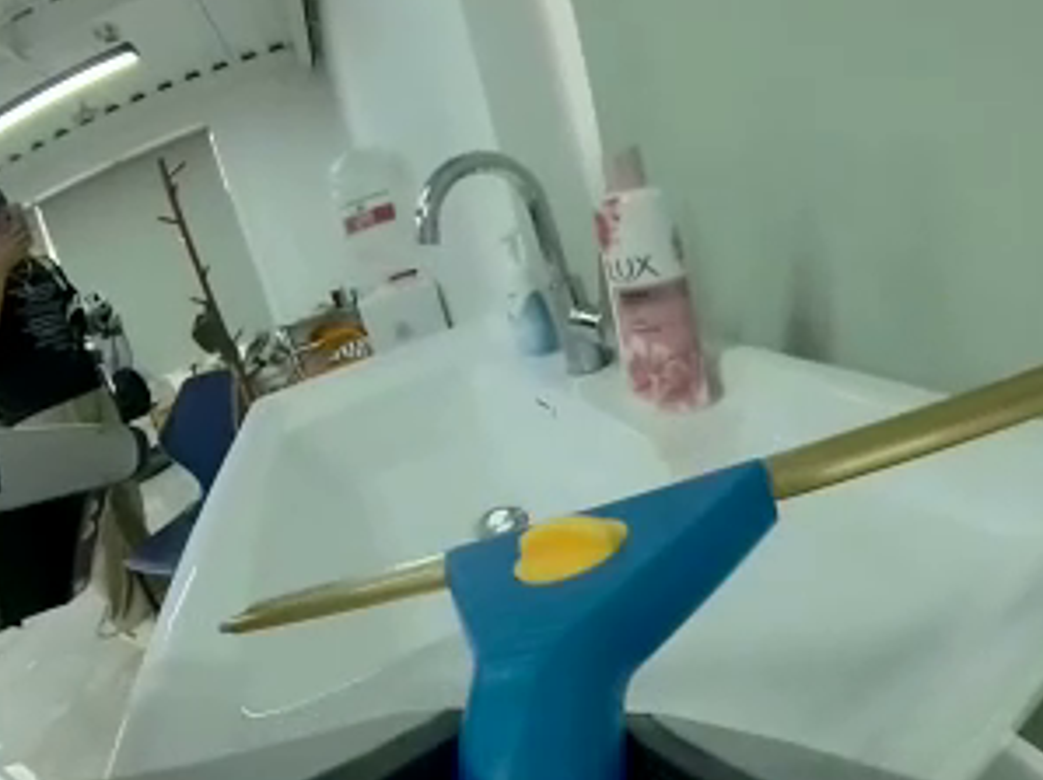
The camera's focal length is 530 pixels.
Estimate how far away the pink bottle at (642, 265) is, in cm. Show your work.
Actual size ~ 20.6 cm
Edge pixels: (616, 155), (676, 410)
Size in the image = sqrt((676 - 616)**2 + (410 - 155)**2) = 262 px
Distance from the camera = focal length * actual size / size in the image = 530 * 20.6 / 262 = 41.7 cm
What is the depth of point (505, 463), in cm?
75.2
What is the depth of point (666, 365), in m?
0.417
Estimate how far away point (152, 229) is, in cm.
344.0
